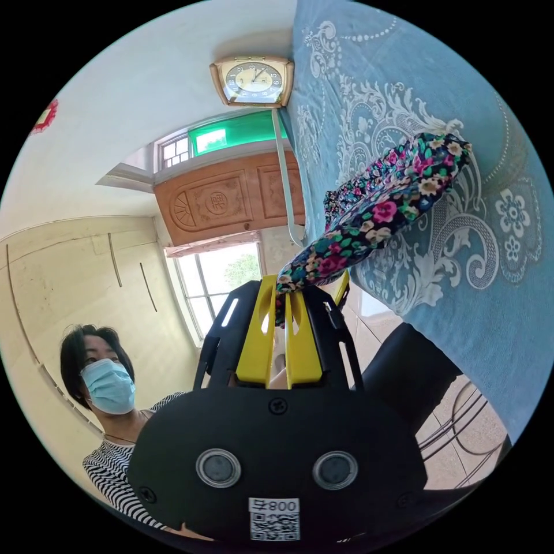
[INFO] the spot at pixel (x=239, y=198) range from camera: 1.66 metres
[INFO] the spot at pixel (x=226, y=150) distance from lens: 1.35 metres
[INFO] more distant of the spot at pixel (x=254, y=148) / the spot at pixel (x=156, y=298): the spot at pixel (x=156, y=298)
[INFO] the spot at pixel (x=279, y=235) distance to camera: 2.64 metres
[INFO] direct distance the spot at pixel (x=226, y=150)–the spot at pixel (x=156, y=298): 2.79 metres
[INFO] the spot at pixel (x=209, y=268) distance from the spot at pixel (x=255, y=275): 0.93 metres
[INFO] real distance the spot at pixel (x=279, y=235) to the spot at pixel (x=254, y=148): 1.45 metres
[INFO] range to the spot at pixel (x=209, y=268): 3.05 metres
